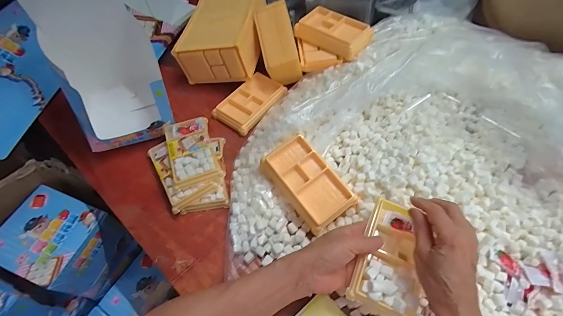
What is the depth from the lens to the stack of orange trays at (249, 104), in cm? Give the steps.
Edge pixels: (271, 79), (227, 125)
Real span across the line of sight ≈ 12.8 cm
Span in pixels = √((271 − 227)² + (125 − 79)²) = 64 px
Focal length ≈ 280 px
Depth = focal length × real span ÷ span in pixels = 280 × 12.8 ÷ 64 = 56.0 cm
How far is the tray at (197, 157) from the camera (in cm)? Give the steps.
Edge pixels: (183, 121), (200, 181)
Real span across the line of sight ≈ 10.4 cm
Span in pixels = √((200 − 183)² + (181 − 121)²) = 62 px
Depth = focal length × real span ÷ span in pixels = 280 × 10.4 ÷ 62 = 47.0 cm
